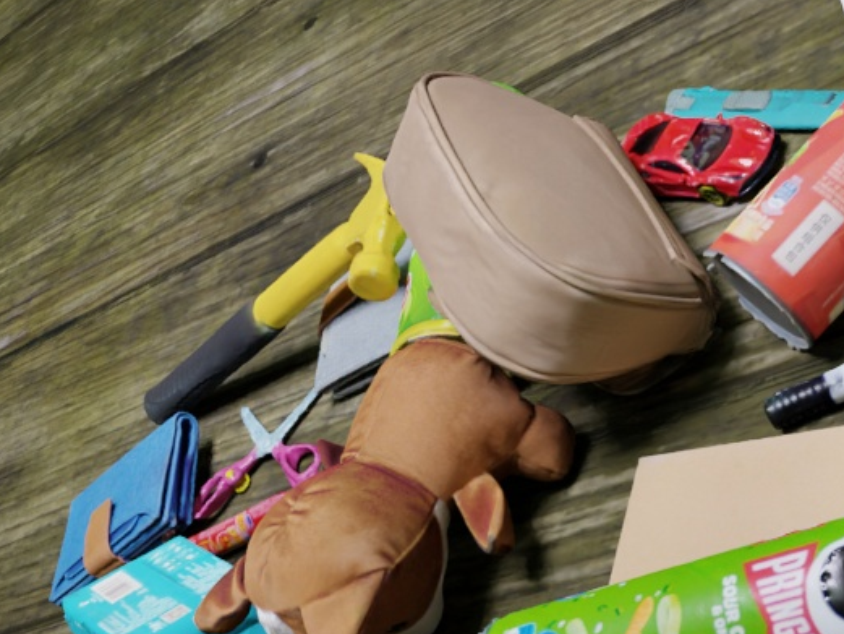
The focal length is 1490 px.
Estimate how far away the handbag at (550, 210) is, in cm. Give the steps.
Opposite edges: (421, 77), (629, 376)
True span parallel to the image plane ≈ 19.2 cm
Span in the image = √((629 − 421)² + (376 − 77)²) = 364 px
Depth = focal length × true span / span in the image = 1490 × 19.2 / 364 = 78.6 cm
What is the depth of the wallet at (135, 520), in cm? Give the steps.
Opposite edges: (193, 415), (51, 601)
True span parallel to the image plane ≈ 16.3 cm
Span in the image = √((193 − 51)² + (601 − 415)²) = 234 px
Depth = focal length × true span / span in the image = 1490 × 16.3 / 234 = 103.8 cm
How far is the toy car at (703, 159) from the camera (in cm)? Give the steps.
Opposite edges: (622, 144), (784, 151)
True span parallel to the image plane ≈ 9.1 cm
Span in the image = √((784 − 622)² + (151 − 144)²) = 162 px
Depth = focal length × true span / span in the image = 1490 × 9.1 / 162 = 83.7 cm
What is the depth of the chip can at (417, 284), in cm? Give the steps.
Opposite edges: (493, 80), (432, 338)
True span parallel to the image plane ≈ 16.0 cm
Span in the image = √((493 − 432)² + (338 − 80)²) = 265 px
Depth = focal length × true span / span in the image = 1490 × 16.0 / 265 = 90.0 cm
